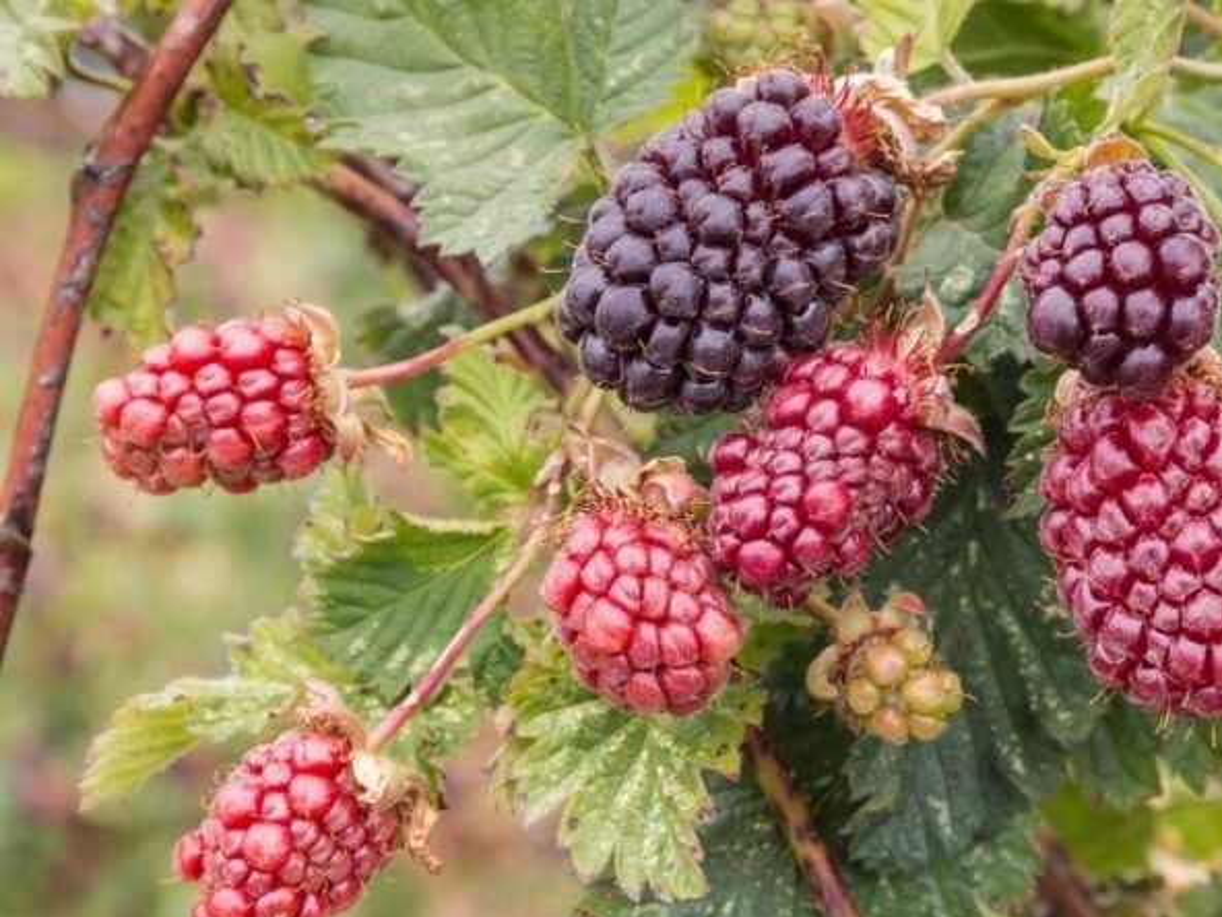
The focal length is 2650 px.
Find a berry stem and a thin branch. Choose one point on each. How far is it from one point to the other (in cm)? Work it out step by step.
Berry stem: pixel (1177, 65), depth ~ 28.3 cm
Thin branch: pixel (442, 265), depth ~ 31.5 cm
Offset in the image plane ~ 8.5 cm
Depth offset = 31.5 - 28.3 = 3.2 cm
Distance = sqrt(offset in the image plane**2 + depth offset**2) = sqrt(8.5**2 + 3.2**2) = 9.1 cm
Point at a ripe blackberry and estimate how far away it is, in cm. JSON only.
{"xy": [725, 248], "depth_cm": 22.8}
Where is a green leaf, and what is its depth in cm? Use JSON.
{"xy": [618, 777], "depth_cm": 25.3}
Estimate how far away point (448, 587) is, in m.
0.274
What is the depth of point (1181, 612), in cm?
21.9
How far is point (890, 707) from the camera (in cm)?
24.4
